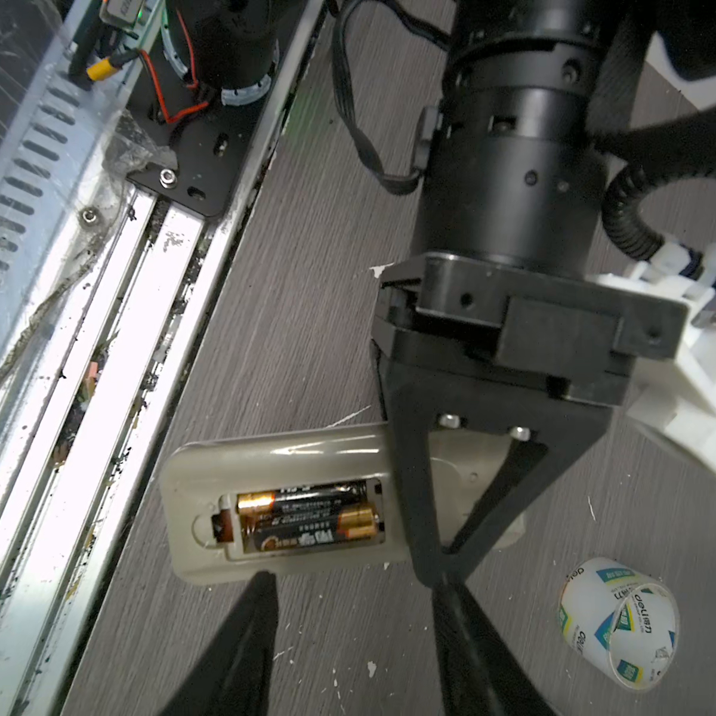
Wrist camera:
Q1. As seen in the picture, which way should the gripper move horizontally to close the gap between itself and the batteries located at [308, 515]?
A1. left

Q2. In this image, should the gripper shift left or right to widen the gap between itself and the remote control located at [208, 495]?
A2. right

